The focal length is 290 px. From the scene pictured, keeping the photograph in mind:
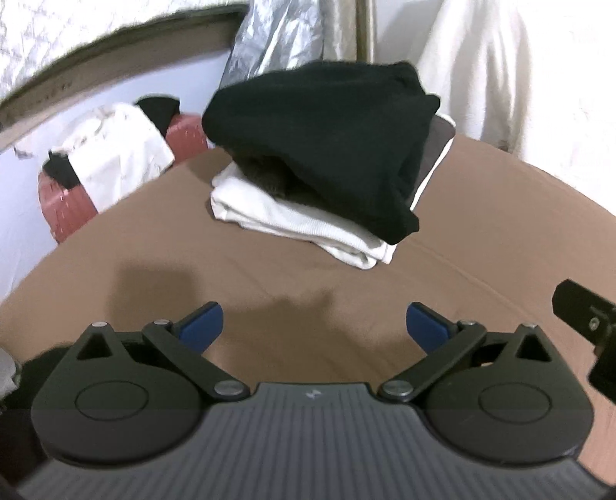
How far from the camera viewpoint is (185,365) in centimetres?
7.3

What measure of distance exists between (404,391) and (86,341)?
0.336 ft

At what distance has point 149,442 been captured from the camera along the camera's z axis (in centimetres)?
4.2

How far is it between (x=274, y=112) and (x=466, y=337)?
0.295 meters

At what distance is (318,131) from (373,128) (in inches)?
2.59

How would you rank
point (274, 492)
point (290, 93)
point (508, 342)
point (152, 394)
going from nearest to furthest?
point (274, 492) → point (152, 394) → point (508, 342) → point (290, 93)

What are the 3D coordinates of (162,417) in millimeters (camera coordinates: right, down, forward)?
(-33, 36, 49)

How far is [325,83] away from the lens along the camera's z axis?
0.315 m

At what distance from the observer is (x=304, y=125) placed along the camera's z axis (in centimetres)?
29.1

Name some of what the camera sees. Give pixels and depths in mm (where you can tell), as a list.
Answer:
- black garment [323, 142]: 285 mm
- brown bed sheet [481, 239]
- red suitcase [69, 207]

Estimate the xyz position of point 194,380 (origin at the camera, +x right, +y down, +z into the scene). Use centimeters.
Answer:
(-3.1, 3.3, 6.7)

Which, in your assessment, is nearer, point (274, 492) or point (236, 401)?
point (274, 492)

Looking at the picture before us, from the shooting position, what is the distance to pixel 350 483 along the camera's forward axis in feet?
0.124

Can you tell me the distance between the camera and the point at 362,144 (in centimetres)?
29.1

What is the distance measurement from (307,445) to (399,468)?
0.060 ft

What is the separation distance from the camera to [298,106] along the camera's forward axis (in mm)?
295

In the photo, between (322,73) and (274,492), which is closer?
(274,492)

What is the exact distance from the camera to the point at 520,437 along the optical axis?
0.127ft
